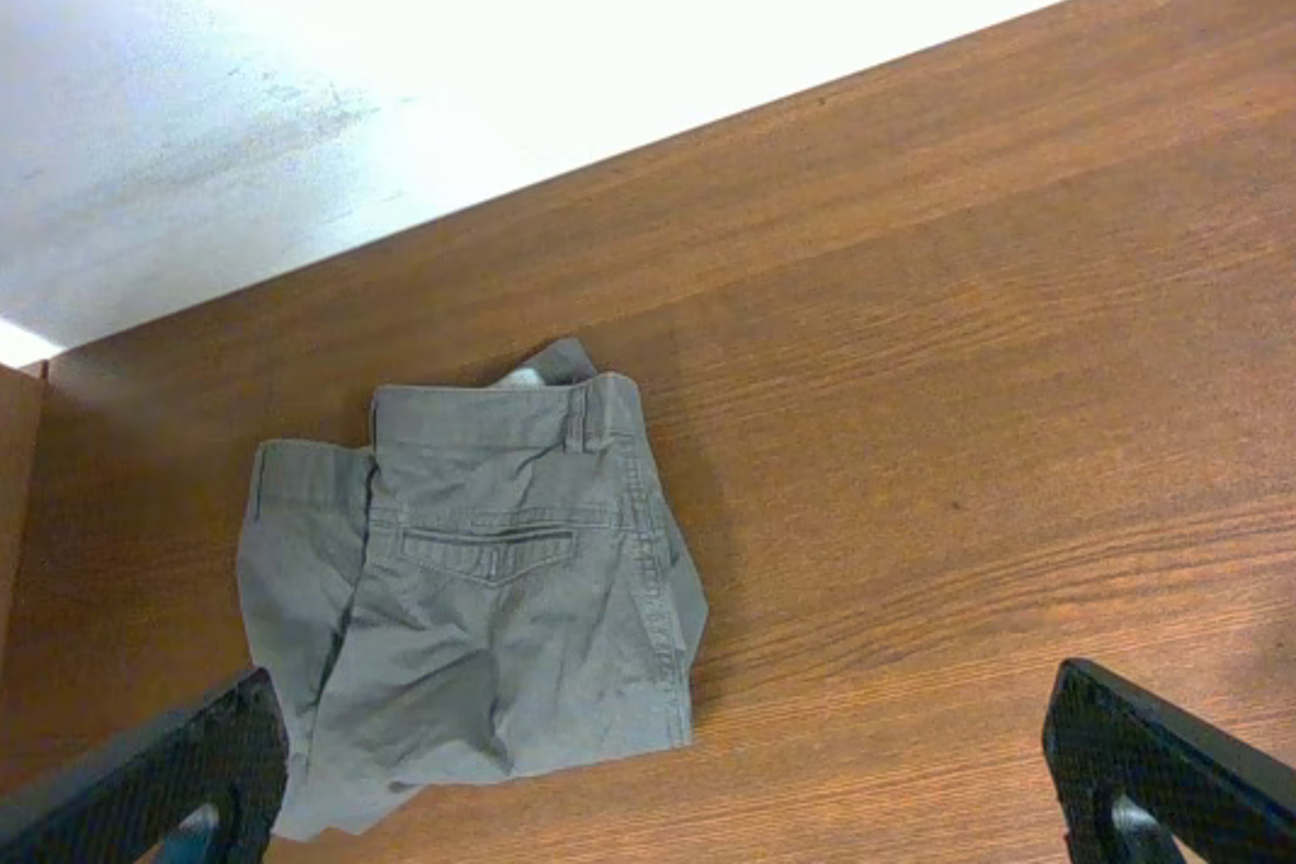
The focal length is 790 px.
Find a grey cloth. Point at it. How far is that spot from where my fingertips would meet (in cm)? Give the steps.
Where the fingertips would meet: pixel (664, 707), depth ≈ 9.5 cm
Grey cloth: pixel (472, 588), depth ≈ 48.8 cm
Forward = object depth − fingertip depth = 48.8 − 9.5 = 39.3 cm
Right of the fingertips ≈ -12.3 cm
Down from the fingertips ≈ 6.5 cm
Total distance = √(forward² + right² + down²) = √(39.3² + (-12.3)² + 6.5²) = 41.7 cm
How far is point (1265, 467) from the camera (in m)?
0.432
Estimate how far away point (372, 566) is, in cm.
48.6
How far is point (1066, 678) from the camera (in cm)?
9.2
